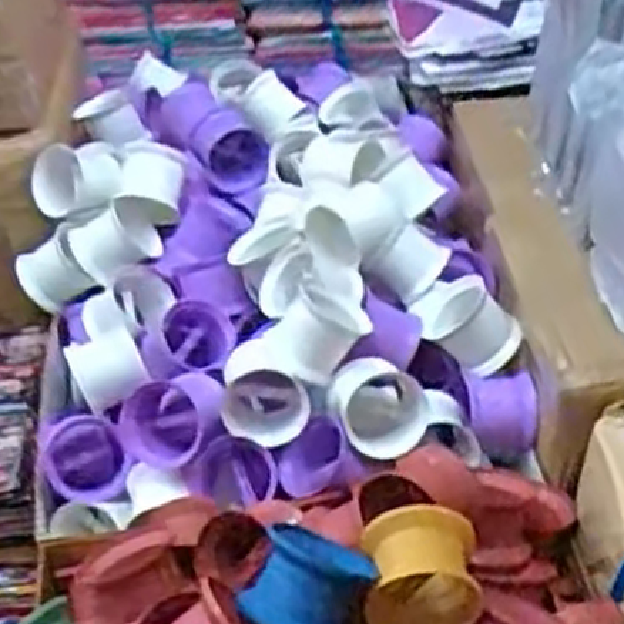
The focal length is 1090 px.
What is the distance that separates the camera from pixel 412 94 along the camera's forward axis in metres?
1.89

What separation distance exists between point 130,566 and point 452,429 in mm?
419

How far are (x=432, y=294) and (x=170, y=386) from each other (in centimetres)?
36.5

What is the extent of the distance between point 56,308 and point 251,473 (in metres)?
0.47

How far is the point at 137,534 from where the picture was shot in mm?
1180

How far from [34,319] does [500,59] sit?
871mm

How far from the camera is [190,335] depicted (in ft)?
5.01

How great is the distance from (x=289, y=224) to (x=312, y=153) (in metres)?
0.23

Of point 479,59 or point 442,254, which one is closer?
point 442,254

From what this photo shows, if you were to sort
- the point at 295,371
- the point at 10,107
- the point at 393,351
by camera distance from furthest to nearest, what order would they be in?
the point at 10,107
the point at 393,351
the point at 295,371

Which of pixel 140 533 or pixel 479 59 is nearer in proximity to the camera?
pixel 140 533

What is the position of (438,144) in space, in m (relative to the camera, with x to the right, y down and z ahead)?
(0.207, -0.272, 1.797)

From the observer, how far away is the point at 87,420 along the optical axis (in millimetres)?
1377

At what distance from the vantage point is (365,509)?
1.10 meters

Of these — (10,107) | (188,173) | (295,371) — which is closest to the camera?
(295,371)

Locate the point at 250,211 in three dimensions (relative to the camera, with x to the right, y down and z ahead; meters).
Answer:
(-0.091, -0.148, 1.647)

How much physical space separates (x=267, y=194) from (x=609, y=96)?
599mm

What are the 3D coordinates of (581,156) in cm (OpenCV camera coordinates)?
(35.4, -20.4, 143.0)

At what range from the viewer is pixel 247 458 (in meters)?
1.32

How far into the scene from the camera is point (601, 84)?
4.038ft

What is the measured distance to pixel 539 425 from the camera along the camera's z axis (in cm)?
132.3

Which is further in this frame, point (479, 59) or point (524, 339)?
point (479, 59)

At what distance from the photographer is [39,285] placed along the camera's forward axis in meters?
1.63
